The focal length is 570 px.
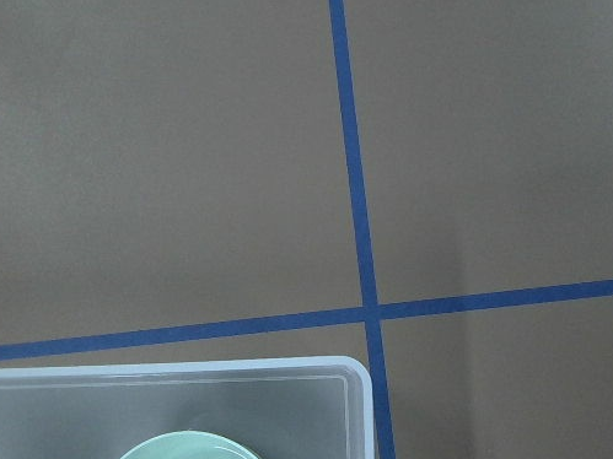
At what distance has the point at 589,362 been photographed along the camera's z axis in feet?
1.114

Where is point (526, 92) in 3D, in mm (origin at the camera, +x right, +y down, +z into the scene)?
(145, -90, 375)

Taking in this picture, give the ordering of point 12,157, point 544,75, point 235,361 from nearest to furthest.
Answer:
point 235,361, point 544,75, point 12,157

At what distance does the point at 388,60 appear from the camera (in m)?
0.388

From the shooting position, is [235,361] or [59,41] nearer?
[235,361]

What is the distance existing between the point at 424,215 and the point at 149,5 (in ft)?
0.794

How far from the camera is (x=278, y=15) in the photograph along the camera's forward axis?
40.3cm

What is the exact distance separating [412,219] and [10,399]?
28.5 centimetres

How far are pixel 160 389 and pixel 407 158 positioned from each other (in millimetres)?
218

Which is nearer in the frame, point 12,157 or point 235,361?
point 235,361

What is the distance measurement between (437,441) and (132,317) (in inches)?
8.26

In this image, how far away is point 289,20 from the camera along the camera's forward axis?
0.401 meters

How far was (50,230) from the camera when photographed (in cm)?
39.3

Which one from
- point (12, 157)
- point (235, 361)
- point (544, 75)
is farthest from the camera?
point (12, 157)

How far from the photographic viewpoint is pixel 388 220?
14.54 inches

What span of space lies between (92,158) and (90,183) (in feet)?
0.056

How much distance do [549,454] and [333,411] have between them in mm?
133

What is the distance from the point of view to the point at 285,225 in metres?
0.376

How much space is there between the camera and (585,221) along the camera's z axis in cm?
35.5

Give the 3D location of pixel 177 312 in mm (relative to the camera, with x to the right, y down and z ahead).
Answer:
(-83, 54, 374)

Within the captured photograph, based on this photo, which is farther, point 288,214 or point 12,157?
point 12,157

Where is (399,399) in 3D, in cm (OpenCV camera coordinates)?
(5.8, 10.6, 34.8)

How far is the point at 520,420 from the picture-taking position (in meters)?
0.338
